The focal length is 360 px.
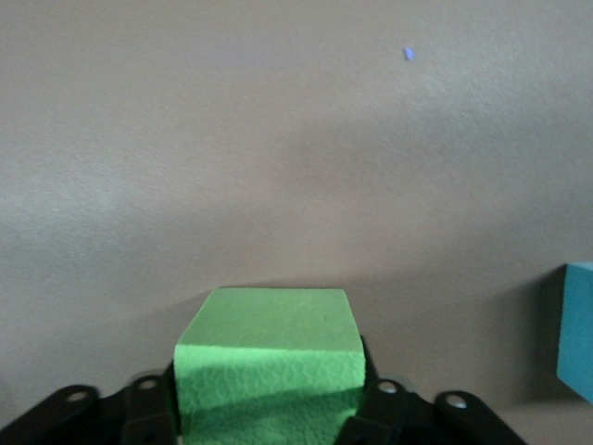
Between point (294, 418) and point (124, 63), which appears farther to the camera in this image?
point (124, 63)

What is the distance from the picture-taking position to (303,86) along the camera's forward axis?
0.508ft

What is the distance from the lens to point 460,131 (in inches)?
6.26

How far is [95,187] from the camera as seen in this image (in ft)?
0.525

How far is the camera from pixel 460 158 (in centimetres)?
16.1

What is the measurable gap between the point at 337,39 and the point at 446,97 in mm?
54

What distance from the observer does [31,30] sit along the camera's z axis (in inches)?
5.90

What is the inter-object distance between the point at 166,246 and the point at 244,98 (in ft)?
0.246

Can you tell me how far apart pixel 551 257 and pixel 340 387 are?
125 millimetres

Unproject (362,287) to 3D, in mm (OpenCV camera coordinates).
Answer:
(30, 29, 169)

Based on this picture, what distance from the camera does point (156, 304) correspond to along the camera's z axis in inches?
6.65

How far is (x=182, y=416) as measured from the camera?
0.116 metres

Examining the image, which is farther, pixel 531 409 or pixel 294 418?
pixel 531 409

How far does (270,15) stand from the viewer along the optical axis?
15.0cm

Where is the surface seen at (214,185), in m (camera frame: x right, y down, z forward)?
(-0.038, -0.018, 0.161)

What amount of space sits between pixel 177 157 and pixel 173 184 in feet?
0.041

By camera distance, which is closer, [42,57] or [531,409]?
[42,57]

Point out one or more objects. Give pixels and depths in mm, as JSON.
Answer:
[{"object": "green block", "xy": [269, 357], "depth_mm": 113}]
